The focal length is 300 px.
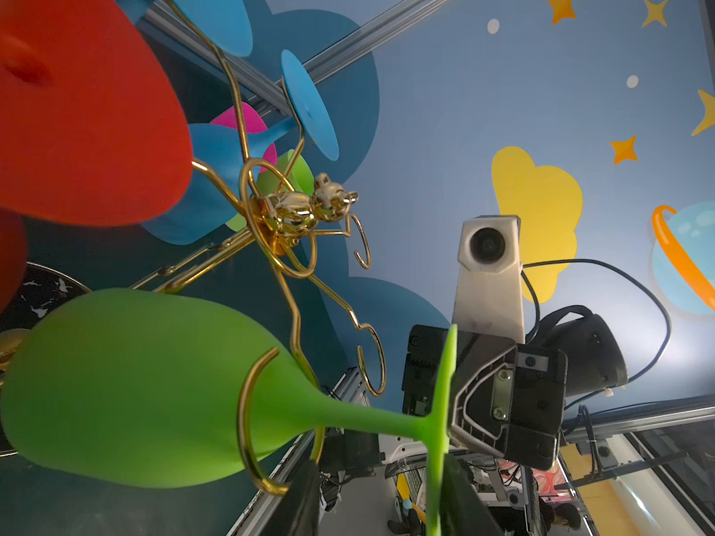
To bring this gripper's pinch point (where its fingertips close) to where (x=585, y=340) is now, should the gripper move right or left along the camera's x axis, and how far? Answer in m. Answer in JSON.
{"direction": "right", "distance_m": 0.182}

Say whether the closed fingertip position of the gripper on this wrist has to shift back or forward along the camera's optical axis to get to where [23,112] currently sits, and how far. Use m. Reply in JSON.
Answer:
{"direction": "back", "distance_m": 0.017}

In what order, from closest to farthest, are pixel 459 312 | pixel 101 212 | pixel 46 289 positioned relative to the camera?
pixel 101 212 < pixel 459 312 < pixel 46 289

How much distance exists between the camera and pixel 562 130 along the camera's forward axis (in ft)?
2.159

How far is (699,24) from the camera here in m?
0.571

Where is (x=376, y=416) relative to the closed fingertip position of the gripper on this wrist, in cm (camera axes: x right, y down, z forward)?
(0.1, -1.3, 0.9)

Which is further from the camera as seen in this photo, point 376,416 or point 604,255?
point 604,255

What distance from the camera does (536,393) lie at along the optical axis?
175 millimetres

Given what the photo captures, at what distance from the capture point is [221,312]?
5.43 inches

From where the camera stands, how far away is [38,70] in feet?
0.254

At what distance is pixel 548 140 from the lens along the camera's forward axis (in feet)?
2.195

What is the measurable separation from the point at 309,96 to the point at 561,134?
25.67 inches

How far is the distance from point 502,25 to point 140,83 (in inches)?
31.83

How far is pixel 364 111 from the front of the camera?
0.787 meters

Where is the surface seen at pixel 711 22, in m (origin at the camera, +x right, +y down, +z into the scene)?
(0.663, -0.426, 0.564)

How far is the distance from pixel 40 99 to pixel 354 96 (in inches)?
31.53

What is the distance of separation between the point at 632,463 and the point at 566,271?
397mm

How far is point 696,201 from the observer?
0.598m

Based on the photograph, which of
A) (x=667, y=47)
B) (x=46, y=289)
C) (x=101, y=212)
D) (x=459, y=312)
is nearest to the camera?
(x=101, y=212)

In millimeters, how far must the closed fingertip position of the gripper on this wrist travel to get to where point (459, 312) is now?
128

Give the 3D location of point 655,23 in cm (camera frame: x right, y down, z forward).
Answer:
(57.9, -44.0, 59.1)

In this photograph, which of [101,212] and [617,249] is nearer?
[101,212]

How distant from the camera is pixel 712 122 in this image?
1.898 feet

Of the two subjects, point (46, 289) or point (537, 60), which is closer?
point (46, 289)

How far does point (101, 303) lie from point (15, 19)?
0.098m

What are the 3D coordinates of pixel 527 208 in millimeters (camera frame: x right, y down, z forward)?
(405, -126, 699)

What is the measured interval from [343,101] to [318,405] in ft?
2.668
